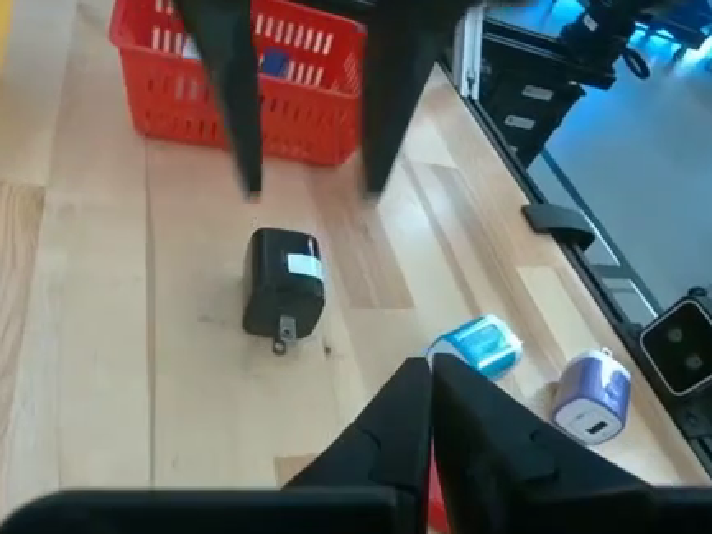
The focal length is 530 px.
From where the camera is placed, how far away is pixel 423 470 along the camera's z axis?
0.202ft

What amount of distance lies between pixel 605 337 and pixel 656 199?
271.3 cm

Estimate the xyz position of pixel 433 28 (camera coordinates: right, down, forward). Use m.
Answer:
(0.024, -0.073, 0.164)

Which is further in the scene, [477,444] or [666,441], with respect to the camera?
[666,441]

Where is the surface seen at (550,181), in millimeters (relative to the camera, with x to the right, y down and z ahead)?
(885, -388, 2391)

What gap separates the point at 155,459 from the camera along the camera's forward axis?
0.626 feet

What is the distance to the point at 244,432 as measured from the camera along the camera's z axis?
20.8 cm

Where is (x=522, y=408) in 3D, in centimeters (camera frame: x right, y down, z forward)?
(2.5, 2.1, 7.8)

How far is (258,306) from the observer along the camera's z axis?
22.9 centimetres

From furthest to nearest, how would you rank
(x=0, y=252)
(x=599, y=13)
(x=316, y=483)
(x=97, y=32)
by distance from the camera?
1. (x=599, y=13)
2. (x=97, y=32)
3. (x=0, y=252)
4. (x=316, y=483)

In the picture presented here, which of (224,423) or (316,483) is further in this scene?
(224,423)

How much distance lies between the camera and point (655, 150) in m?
3.11

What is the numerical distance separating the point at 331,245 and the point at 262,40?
0.17 meters

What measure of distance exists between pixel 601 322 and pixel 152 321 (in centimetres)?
26.8

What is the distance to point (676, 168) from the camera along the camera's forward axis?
9.905 feet

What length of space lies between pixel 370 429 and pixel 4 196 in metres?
0.25

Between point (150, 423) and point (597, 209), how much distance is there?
2448 millimetres

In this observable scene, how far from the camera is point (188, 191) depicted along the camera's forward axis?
0.958 ft

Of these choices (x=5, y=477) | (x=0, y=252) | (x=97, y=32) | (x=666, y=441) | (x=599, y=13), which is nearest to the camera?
(x=5, y=477)

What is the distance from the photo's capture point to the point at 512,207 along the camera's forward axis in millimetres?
398

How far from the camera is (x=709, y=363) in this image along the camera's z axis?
27.7cm

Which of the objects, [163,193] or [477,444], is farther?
[163,193]

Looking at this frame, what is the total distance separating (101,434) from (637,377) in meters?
0.29
